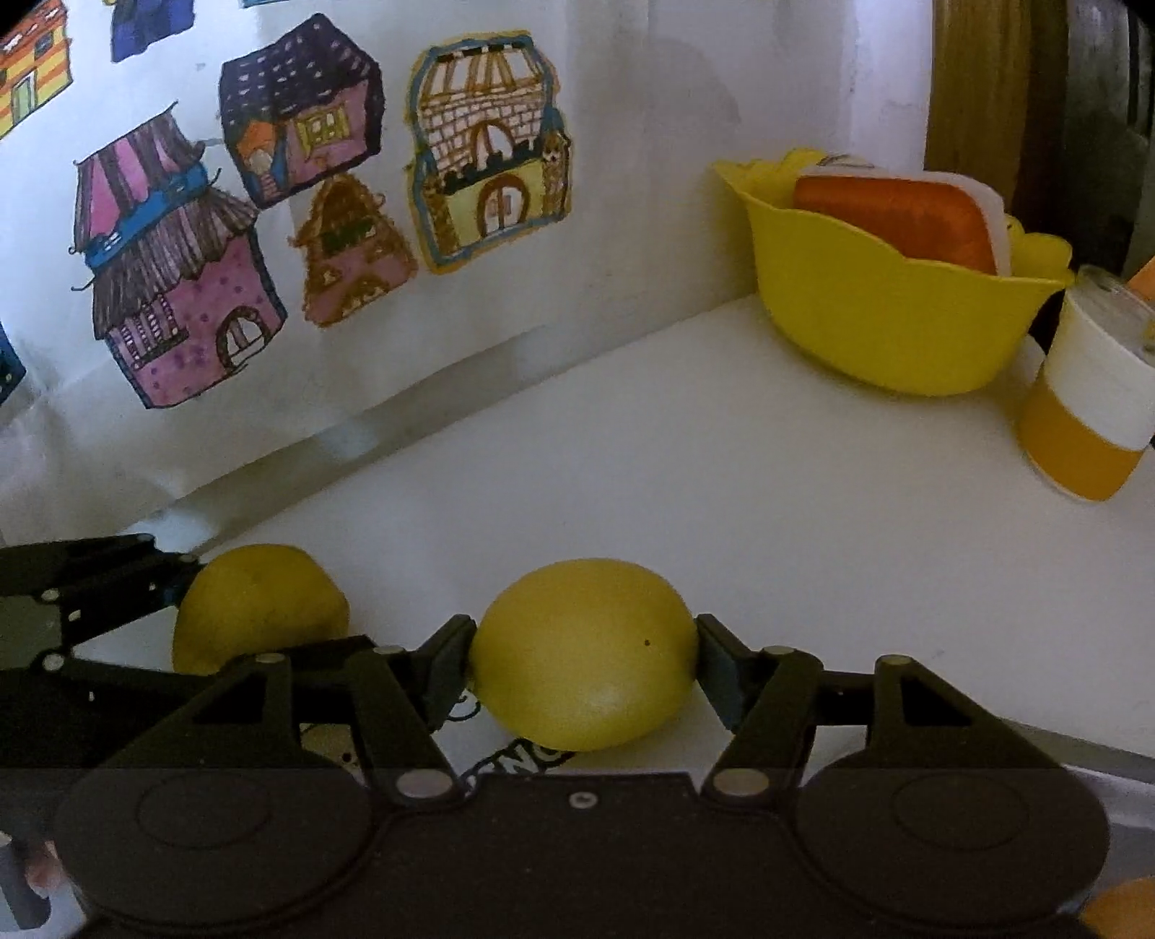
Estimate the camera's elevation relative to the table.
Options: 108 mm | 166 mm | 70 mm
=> 166 mm
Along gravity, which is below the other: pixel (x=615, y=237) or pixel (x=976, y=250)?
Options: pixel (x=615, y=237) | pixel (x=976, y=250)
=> pixel (x=615, y=237)
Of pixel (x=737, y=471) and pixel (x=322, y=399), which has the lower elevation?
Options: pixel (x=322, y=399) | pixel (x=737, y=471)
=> pixel (x=737, y=471)
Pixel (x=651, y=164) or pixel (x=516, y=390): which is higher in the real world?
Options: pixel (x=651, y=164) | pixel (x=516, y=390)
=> pixel (x=651, y=164)
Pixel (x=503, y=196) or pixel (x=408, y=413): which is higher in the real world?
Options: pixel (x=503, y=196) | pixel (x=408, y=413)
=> pixel (x=503, y=196)
